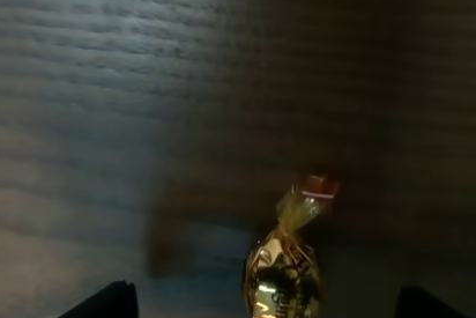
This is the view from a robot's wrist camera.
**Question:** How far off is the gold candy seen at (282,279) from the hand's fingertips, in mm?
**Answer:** about 8 millimeters

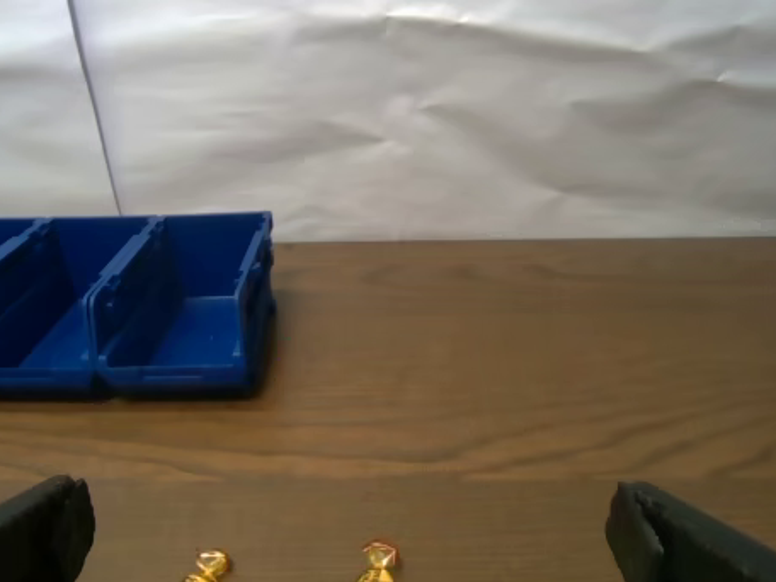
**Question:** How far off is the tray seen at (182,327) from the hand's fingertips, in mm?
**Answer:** about 398 millimeters

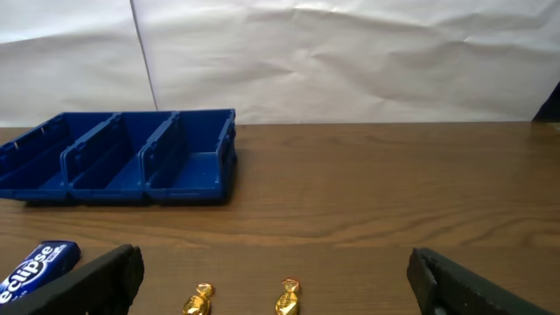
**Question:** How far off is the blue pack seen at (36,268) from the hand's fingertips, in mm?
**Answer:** about 300 millimeters

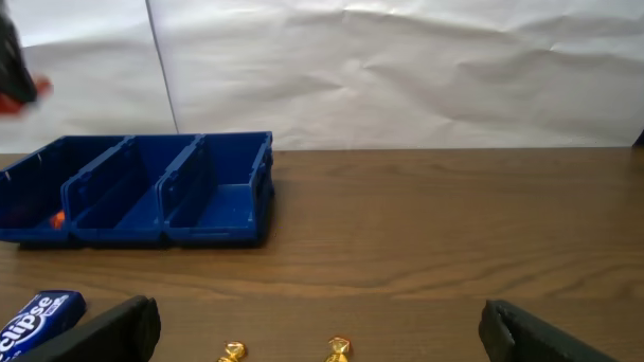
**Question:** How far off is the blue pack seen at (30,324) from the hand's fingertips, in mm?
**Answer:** about 300 millimeters

